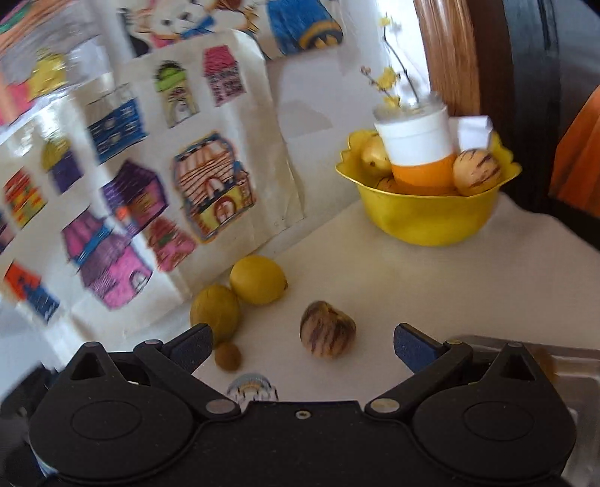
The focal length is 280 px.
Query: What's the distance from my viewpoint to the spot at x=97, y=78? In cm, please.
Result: Roughly 15.1cm.
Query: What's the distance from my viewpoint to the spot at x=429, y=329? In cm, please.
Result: Roughly 24.3cm.
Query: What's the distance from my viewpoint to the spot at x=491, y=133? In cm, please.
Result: Roughly 25.2cm.
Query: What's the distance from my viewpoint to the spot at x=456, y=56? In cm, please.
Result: Roughly 24.5cm.
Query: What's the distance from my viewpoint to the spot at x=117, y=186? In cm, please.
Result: Roughly 20.8cm.
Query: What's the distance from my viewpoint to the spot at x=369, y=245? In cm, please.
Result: Roughly 34.0cm.
